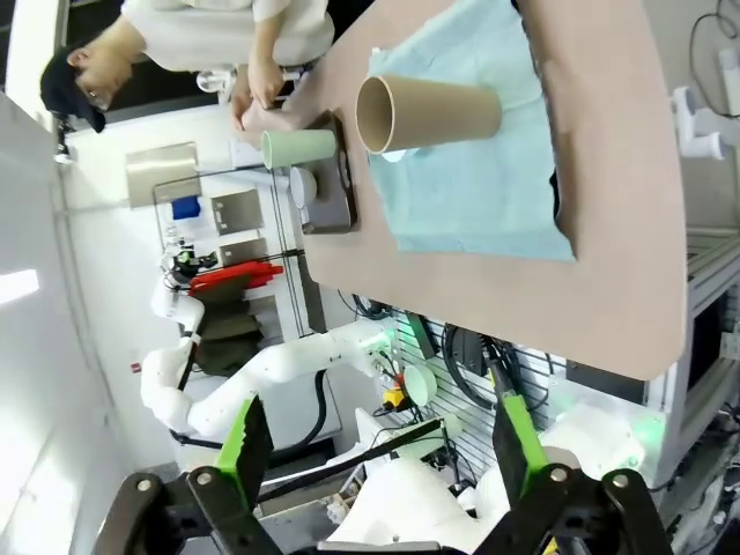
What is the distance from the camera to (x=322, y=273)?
1246 millimetres

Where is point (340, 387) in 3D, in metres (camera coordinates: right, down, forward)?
(-0.381, 1.090, 4.440)

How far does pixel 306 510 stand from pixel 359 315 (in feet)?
9.922

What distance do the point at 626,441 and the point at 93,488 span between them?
3.714 metres

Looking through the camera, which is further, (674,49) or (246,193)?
(246,193)

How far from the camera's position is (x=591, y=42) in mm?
327

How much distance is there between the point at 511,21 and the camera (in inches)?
15.27

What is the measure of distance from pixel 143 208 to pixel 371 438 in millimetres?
3769

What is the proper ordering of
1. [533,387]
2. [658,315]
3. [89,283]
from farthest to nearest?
[89,283] > [533,387] > [658,315]

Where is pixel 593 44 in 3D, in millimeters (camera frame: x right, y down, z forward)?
(215, -239, 326)

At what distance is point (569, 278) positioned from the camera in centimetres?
44.6

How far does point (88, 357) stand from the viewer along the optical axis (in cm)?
347.4

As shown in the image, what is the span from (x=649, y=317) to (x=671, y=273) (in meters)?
0.054

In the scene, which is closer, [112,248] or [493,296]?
[493,296]

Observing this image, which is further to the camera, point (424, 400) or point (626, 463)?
point (424, 400)

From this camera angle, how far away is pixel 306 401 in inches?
185.91

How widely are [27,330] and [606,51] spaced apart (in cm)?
346.1

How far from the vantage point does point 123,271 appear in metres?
3.915

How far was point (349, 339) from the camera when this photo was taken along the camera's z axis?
48.01 inches

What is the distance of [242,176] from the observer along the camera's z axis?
4.328m

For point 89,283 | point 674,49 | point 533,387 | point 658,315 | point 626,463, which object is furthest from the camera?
point 89,283

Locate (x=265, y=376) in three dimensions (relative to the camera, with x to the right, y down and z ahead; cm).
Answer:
(-29.6, 24.0, 108.4)

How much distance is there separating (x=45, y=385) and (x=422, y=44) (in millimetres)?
3361
